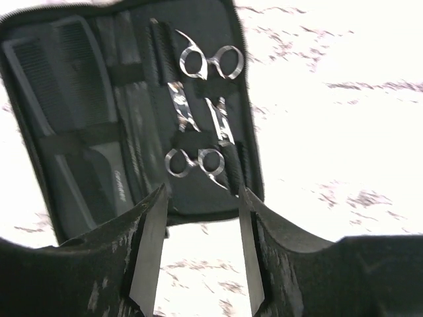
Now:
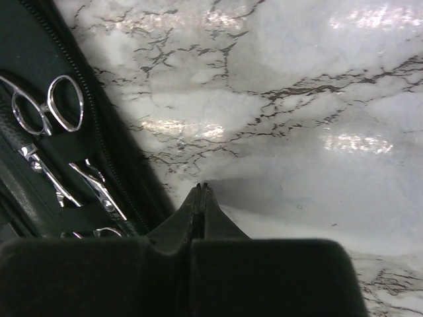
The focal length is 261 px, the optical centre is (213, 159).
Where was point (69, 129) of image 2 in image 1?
[223, 77]
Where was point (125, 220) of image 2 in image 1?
[232, 143]
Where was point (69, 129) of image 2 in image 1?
[223, 76]
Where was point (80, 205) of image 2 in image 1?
[199, 130]
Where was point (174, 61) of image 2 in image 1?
[288, 57]
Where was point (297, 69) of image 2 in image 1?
[344, 75]
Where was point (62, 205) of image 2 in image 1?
[183, 128]
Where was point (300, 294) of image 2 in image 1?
on the gripper
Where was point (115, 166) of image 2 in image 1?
[240, 105]
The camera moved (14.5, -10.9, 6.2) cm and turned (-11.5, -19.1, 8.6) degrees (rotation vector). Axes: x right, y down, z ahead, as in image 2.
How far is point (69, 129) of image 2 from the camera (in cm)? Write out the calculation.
In image 1: (223, 77)
Lens distortion: small
Without the rotation = (223, 77) rotated by (11.5, 19.1, -8.6) degrees = (301, -2)
Disparity in x = 301 - 69 = 232 px
Pixels from centre = 301 - 213 = 88 px
Depth = (focal length × move right - pixels from centre × move ahead) / disparity = (261 × 14.5 - 88 × 6.2) / 232 = (3784.5 - 545.6) / 232 = 3238.9 / 232 = 14.0 cm
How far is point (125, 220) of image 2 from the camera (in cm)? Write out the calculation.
In image 1: (232, 143)
Lens distortion: small
Without the rotation = (232, 143) rotated by (11.5, 19.1, -8.6) degrees = (320, 75)
Disparity in x = 320 - 125 = 195 px
Pixels from centre = 320 - 213 = 107 px
Depth = (focal length × move right - pixels from centre × move ahead) / disparity = (261 × 14.5 - 107 × 6.2) / 195 = (3784.5 - 663.4) / 195 = 3121.1 / 195 = 16.0 cm
